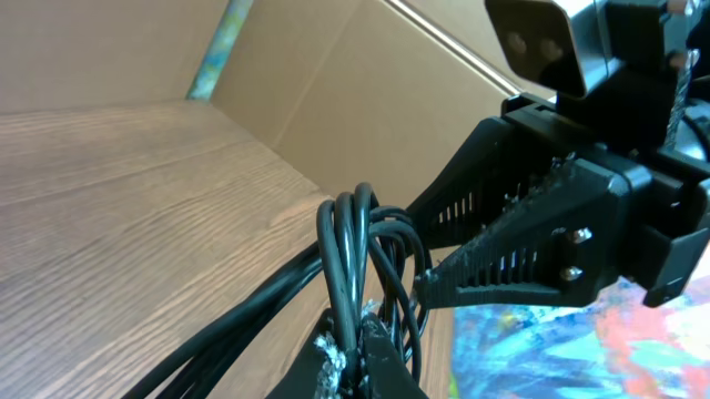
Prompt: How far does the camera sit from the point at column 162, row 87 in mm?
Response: 762 millimeters

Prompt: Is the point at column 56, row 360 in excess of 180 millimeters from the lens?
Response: yes

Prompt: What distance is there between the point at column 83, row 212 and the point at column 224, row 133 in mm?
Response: 404 millimeters

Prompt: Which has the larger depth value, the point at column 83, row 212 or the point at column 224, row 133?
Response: the point at column 224, row 133

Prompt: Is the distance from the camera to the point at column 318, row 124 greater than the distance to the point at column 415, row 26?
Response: yes

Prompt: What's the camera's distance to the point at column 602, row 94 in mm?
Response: 144 millimeters

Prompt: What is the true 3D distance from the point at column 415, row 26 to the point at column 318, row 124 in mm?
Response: 298 millimeters

